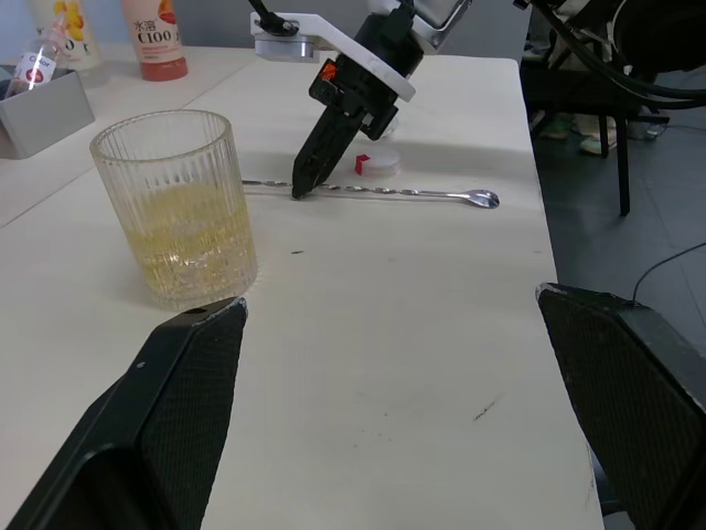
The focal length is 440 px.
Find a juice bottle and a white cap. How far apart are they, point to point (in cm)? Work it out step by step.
Juice bottle: at (150, 19), depth ~ 55.0 cm
White cap: at (376, 160), depth ~ 38.3 cm
Offset across the image ~ 35.7 cm
Depth offset = 55.0 - 38.3 = 16.7 cm
Distance = sqrt(offset across the image**2 + depth offset**2) = sqrt(35.7**2 + 16.7**2) = 39.4 cm
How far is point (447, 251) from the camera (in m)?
0.29
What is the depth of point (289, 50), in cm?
28.9
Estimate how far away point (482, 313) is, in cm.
24.5
